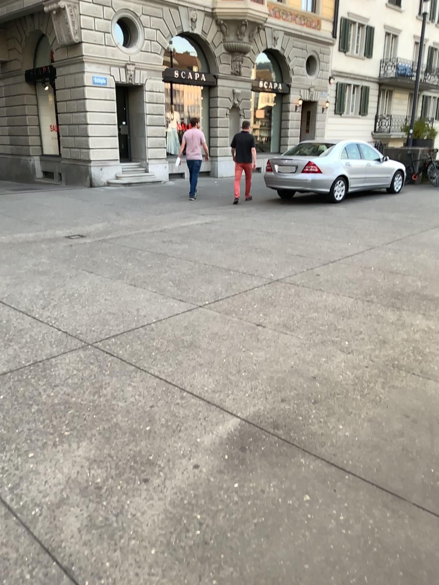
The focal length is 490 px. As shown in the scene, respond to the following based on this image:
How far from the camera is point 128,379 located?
299 centimetres

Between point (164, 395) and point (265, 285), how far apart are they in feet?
7.57

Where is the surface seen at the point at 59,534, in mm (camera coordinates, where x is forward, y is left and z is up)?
(1826, 604, -915)

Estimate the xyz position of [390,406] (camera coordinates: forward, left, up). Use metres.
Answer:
(2.67, -0.93, -0.64)

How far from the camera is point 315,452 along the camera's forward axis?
7.52ft

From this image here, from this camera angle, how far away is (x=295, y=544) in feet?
5.82

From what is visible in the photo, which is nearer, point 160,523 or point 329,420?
point 160,523

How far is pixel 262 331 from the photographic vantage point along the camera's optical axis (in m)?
3.74

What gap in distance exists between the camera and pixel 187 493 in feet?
6.65

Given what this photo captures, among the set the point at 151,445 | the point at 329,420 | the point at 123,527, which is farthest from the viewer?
the point at 329,420

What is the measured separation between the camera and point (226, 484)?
6.82 ft

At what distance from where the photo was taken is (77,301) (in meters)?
4.41

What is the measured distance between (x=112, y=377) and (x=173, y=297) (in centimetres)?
161

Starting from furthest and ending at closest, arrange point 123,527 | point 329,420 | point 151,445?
point 329,420, point 151,445, point 123,527

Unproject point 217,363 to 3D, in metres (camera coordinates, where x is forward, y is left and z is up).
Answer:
(3.21, 0.02, -0.48)

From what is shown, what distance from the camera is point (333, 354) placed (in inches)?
131

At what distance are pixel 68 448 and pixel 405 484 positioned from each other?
1535mm

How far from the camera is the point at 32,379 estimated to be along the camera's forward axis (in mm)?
2998

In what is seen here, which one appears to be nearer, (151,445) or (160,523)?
(160,523)

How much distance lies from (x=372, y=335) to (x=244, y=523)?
6.95 ft

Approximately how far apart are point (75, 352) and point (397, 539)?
2.34 metres

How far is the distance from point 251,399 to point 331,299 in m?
1.98
